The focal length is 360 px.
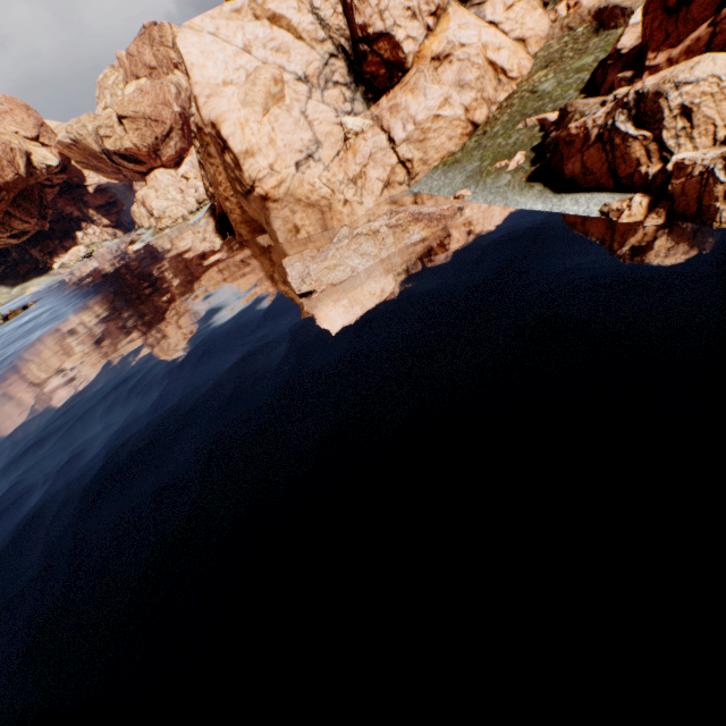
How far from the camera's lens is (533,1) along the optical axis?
3566 centimetres

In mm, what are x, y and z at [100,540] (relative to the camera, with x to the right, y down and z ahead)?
(-9959, 6732, 13766)

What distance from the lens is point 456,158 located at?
31703 millimetres

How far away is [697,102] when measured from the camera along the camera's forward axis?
1543 centimetres

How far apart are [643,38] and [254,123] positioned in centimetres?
3115

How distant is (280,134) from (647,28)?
2995 cm

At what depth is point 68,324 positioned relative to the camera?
148 feet

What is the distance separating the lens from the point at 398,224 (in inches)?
954

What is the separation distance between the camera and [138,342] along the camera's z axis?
98.5ft

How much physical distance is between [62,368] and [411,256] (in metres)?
31.8

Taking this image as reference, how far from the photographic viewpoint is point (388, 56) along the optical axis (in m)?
37.0

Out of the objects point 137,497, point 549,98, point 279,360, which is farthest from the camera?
point 549,98

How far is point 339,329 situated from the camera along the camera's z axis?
63.1 feet

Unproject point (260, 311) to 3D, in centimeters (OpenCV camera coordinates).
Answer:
(-714, -359, 2523)

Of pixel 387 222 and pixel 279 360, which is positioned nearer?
pixel 279 360

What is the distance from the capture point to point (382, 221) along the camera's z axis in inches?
953

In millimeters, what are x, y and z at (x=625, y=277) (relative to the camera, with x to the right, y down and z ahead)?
(10151, -3310, 14031)

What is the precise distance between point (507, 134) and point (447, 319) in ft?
70.3

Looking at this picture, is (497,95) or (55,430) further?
(497,95)

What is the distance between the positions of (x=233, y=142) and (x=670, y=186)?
3442cm

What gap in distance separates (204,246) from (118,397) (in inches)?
1299

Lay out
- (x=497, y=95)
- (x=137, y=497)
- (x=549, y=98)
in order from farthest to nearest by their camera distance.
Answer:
(x=497, y=95)
(x=549, y=98)
(x=137, y=497)

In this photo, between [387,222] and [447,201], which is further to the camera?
[447,201]
